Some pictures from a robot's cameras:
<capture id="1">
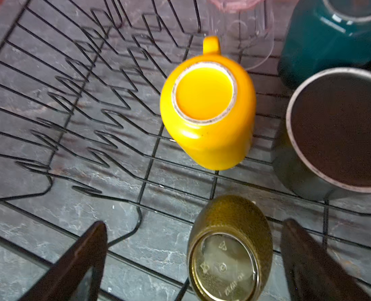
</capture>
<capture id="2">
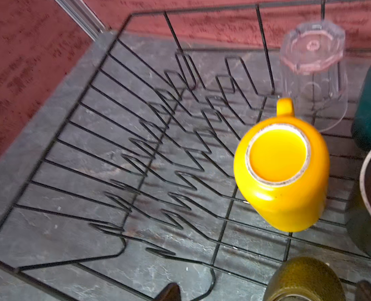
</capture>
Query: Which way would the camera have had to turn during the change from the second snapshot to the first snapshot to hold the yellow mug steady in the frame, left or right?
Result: left
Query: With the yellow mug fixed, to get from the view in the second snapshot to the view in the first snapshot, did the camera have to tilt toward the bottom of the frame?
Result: yes
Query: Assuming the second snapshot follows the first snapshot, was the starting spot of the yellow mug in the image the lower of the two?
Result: no
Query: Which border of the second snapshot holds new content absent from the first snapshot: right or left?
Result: left
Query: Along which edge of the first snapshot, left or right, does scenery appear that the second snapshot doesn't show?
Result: right
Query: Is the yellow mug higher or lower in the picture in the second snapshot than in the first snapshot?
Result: lower
